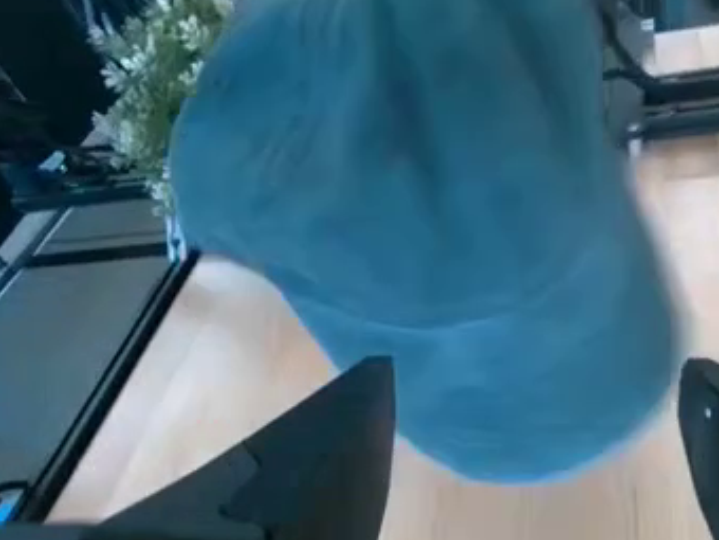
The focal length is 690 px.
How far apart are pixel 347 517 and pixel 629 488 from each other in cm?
32.5

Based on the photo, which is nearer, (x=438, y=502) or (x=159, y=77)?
(x=438, y=502)

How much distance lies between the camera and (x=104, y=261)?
2522 millimetres

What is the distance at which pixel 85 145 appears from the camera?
2.763 ft

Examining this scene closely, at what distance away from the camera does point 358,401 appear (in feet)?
0.291

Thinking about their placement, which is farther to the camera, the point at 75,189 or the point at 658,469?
the point at 75,189

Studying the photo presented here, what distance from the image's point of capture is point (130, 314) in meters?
0.643

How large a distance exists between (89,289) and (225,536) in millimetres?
2522

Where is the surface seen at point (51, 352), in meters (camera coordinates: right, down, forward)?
(-0.916, 0.253, 2.226)

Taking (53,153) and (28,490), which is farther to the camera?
(53,153)

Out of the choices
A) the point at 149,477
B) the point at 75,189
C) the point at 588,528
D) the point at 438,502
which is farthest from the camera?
the point at 75,189

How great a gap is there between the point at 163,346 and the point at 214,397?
0.090m

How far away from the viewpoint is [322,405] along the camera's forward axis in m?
0.088

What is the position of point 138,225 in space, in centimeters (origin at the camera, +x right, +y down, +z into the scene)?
(-78.1, -15.8, 263.3)

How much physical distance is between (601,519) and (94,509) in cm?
33.9

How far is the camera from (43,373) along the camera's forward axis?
7.119ft

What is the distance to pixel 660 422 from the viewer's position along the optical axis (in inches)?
14.77

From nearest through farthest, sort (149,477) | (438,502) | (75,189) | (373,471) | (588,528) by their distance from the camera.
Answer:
(373,471)
(588,528)
(438,502)
(149,477)
(75,189)

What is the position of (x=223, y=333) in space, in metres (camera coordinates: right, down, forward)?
(-0.107, 0.052, 0.579)

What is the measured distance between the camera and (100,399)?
1.866 feet

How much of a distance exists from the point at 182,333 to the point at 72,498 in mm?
150

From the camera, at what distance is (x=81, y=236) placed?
8.934 feet

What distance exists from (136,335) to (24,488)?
144mm
